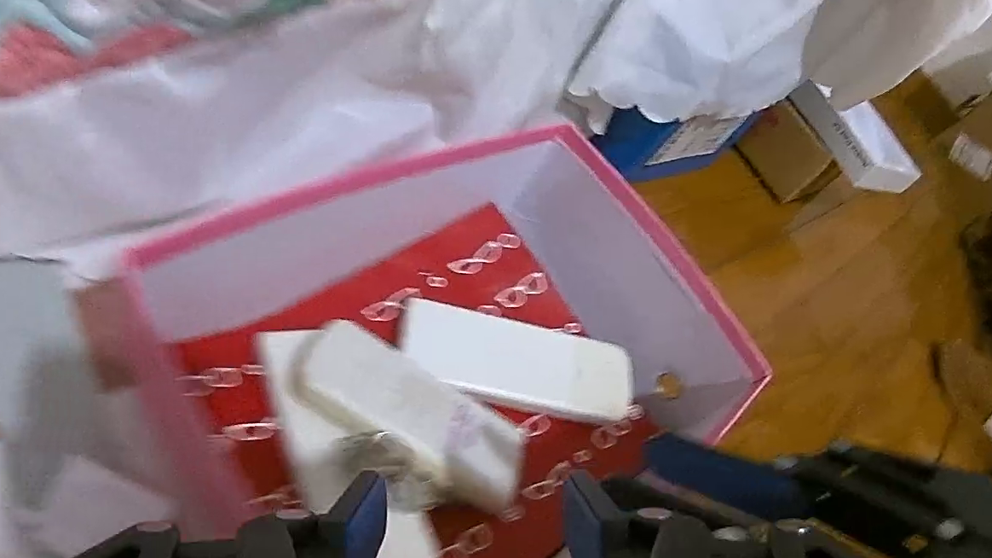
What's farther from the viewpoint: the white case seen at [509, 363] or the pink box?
the white case
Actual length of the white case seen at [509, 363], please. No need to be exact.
~6 inches
